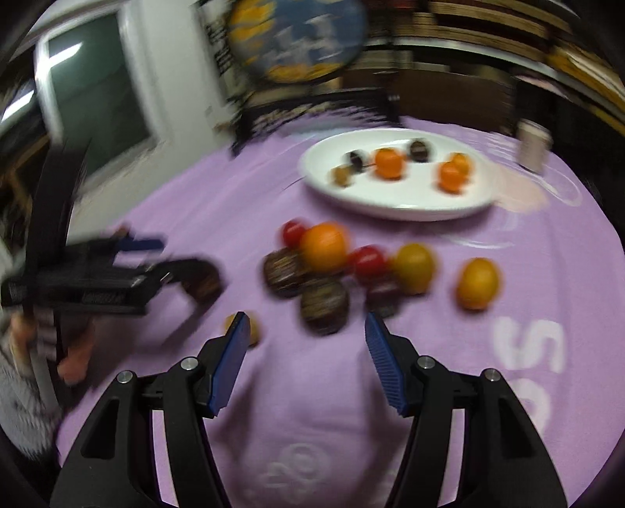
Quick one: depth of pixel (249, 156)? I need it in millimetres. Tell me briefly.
The depth of pixel (249, 156) is 464 millimetres.

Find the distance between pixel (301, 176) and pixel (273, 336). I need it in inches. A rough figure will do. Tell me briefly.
The straight-line distance between pixel (301, 176) and pixel (273, 336) is 9 inches.

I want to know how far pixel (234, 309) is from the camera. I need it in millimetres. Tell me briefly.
In this image, the depth of pixel (234, 309) is roughly 182 millimetres.

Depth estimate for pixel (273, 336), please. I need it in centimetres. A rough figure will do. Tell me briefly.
The estimated depth of pixel (273, 336) from the camera is 16 centimetres.

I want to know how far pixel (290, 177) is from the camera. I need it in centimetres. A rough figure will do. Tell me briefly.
From the viewpoint of this photo, pixel (290, 177) is 33 centimetres away.

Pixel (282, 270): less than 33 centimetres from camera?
yes

